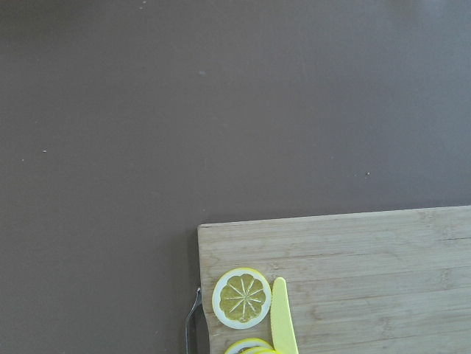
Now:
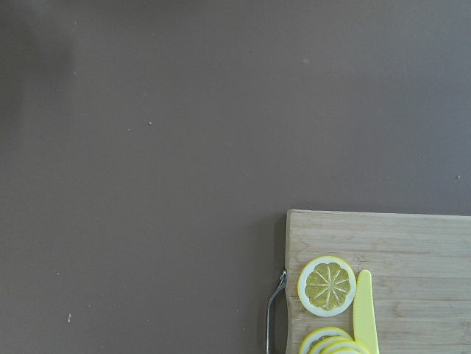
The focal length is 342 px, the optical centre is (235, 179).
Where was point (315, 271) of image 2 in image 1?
[228, 285]
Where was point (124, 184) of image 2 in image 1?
[24, 217]
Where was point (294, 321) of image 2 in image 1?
[212, 336]
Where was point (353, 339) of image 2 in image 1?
[273, 348]
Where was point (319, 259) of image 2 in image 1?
[232, 272]
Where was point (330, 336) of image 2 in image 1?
[249, 348]
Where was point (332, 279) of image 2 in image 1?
[246, 290]
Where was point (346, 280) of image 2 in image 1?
[260, 290]
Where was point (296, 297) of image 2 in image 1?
[211, 313]
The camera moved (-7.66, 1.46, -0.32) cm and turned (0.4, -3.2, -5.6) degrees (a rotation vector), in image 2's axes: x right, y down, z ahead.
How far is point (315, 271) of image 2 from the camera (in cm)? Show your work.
Same point in image 1: (228, 285)
Lens distortion: small
Without the rotation = (228, 285) rotated by (-0.4, 3.2, 5.6) degrees = (237, 287)
Shift in x = 237 - 315 = -78 px
Pixels from centre = 237 - 235 = 2 px
Depth = (focal length × move right - pixels from centre × move ahead) / shift = (342 × (-7.66) - 2 × (-0.32)) / (-78) = (-2619.72 - (-0.64)) / (-78) = -2619.08 / (-78) = 33.6 cm
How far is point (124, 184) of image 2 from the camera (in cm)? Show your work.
Same point in image 1: (24, 217)
Lens distortion: small
Without the rotation = (24, 217) rotated by (-0.4, 3.2, 5.6) degrees = (47, 199)
Shift in x = 47 - 124 = -77 px
Pixels from centre = 47 - 235 = -188 px
Depth = (focal length × move right - pixels from centre × move ahead) / shift = (342 × (-7.66) - (-188) × (-0.32)) / (-77) = (-2619.72 - 60.16) / (-77) = -2679.88 / (-77) = 34.8 cm
